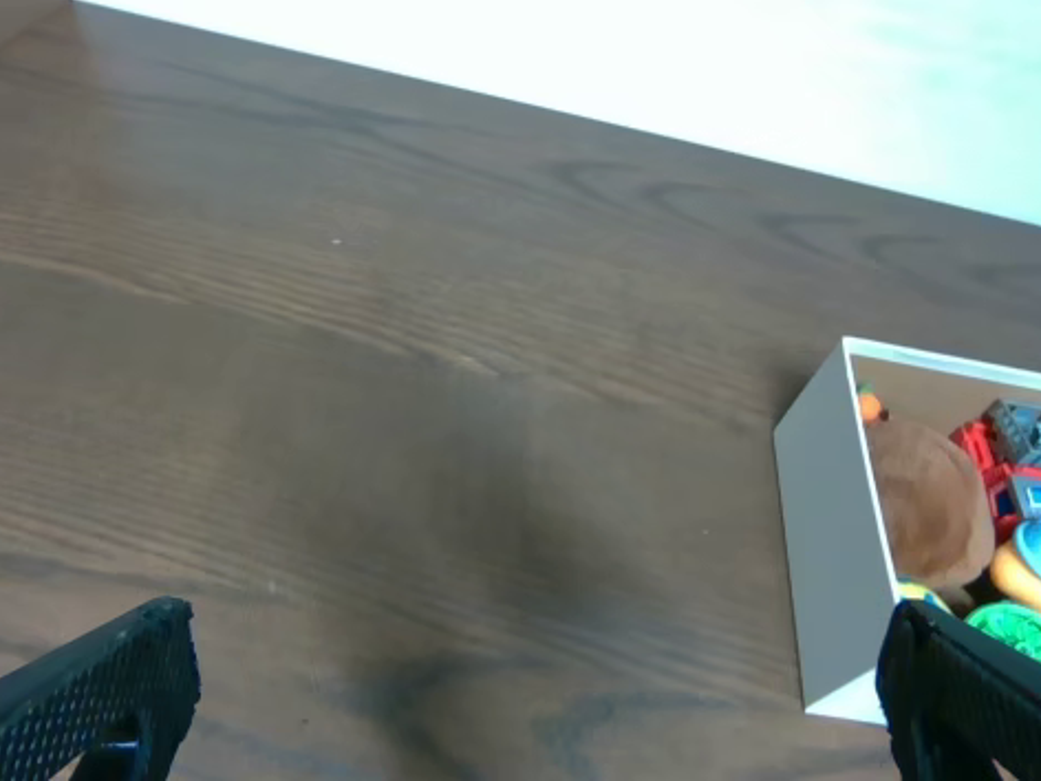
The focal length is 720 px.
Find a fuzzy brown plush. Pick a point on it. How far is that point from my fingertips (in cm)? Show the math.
Where the fingertips would meet: pixel (520, 638), depth ~ 9.5 cm
Fuzzy brown plush: pixel (927, 473), depth ~ 38.2 cm
Forward = object depth - fingertip depth = 38.2 - 9.5 = 28.7 cm
Right of the fingertips ~ 21.6 cm
Down from the fingertips ~ 1.4 cm
Total distance = sqrt(forward**2 + right**2 + down**2) = sqrt(28.7**2 + 21.6**2 + 1.4**2) = 35.9 cm
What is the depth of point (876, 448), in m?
0.413
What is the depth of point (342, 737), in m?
0.345
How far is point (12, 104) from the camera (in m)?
0.596
